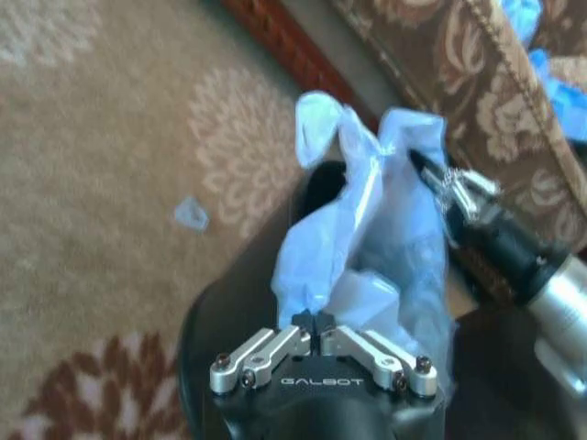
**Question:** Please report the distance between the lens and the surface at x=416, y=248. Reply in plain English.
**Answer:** Somewhere near 36.4 centimeters.

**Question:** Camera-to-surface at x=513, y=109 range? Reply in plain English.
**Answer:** Somewhere near 69.9 centimeters.

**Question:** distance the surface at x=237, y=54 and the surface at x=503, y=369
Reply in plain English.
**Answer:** Roughly 81.2 centimeters in a straight line.

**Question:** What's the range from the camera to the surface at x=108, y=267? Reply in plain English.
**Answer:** About 38.5 centimeters.

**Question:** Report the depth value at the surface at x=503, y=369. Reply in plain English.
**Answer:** The camera is 60.5 centimeters from the surface at x=503, y=369.

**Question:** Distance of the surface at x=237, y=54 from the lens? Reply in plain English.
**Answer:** It's about 76.4 centimeters away.

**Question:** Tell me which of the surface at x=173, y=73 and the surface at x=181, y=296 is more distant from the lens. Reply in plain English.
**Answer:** Probably the surface at x=173, y=73.

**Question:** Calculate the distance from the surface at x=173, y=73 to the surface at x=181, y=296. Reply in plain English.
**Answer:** The distance is about 34.9 centimeters.

